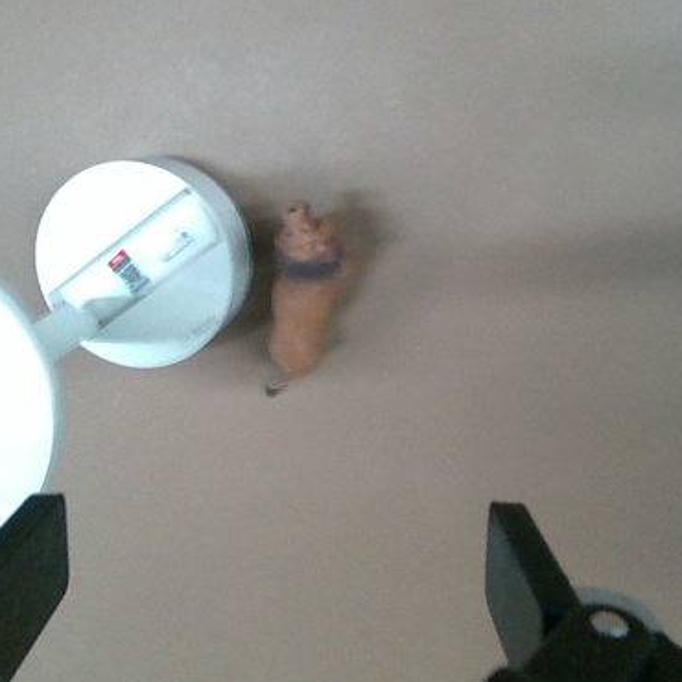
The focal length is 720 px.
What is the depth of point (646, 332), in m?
0.386
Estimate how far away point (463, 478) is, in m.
0.425
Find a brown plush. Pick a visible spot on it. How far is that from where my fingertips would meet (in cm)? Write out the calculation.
Where the fingertips would meet: pixel (278, 541), depth ≈ 16.4 cm
Brown plush: pixel (310, 264), depth ≈ 33.7 cm
Forward = object depth - fingertip depth = 33.7 - 16.4 = 17.3 cm
Right of the fingertips ≈ 0.5 cm
Down from the fingertips ≈ -6.6 cm
Straight-line distance = sqrt(forward^2 + right^2 + down^2) = sqrt(17.3^2 + 0.5^2 + (-6.6)^2) = 18.5 cm
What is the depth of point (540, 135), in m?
0.373
